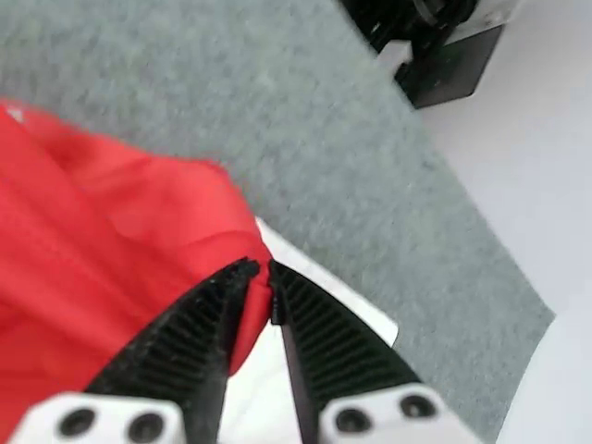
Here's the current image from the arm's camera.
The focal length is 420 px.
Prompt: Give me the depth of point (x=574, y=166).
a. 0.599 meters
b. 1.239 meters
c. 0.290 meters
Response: a. 0.599 meters

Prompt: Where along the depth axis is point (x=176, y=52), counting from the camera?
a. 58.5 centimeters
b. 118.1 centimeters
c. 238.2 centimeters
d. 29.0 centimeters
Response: d. 29.0 centimeters

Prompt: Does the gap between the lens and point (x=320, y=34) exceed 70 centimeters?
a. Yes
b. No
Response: b. No

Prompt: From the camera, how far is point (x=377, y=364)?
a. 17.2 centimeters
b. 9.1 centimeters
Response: b. 9.1 centimeters

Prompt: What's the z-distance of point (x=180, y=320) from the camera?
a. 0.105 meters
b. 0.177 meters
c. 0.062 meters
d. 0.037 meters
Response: a. 0.105 meters

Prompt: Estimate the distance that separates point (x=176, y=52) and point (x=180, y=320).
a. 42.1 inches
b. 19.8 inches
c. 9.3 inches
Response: c. 9.3 inches

